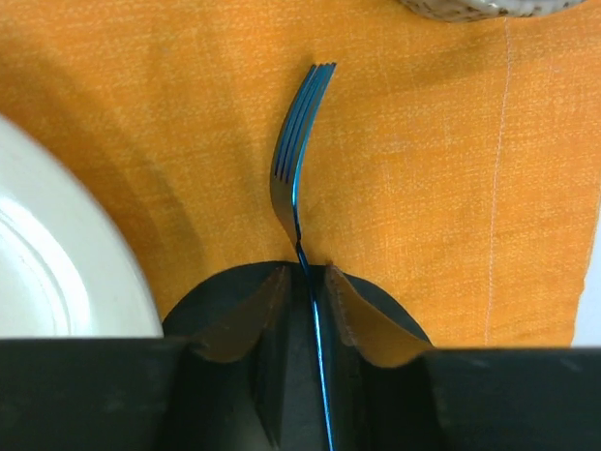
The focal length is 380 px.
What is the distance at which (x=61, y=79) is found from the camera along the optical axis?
11.3 cm

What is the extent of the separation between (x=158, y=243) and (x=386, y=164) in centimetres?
8.7

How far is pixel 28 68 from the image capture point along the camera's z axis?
111 mm

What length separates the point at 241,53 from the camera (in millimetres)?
117

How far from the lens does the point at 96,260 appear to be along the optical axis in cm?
12.0

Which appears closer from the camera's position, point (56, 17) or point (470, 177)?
point (56, 17)

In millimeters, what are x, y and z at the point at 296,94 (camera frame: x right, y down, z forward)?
(-1, -43, 123)

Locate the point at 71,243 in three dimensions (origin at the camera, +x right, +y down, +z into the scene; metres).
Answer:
(-0.072, 0.006, 0.119)

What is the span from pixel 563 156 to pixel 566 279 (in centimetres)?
5.8

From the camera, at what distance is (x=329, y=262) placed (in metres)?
0.15

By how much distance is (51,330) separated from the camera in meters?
0.14

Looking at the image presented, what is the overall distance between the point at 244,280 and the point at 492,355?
120mm

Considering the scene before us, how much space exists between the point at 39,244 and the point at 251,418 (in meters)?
0.10

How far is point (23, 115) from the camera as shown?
0.12 m

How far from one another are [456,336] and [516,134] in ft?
0.30

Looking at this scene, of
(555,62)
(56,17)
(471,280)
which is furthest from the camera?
(471,280)

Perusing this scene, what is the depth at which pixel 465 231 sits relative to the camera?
0.15 meters

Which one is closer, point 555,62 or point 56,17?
point 56,17

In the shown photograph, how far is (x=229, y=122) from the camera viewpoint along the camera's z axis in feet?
0.41

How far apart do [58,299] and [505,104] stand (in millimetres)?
175

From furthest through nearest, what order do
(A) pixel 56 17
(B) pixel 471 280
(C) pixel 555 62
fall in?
(B) pixel 471 280 > (C) pixel 555 62 > (A) pixel 56 17

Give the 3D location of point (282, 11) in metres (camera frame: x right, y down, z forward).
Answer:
(-0.006, -0.065, 0.114)
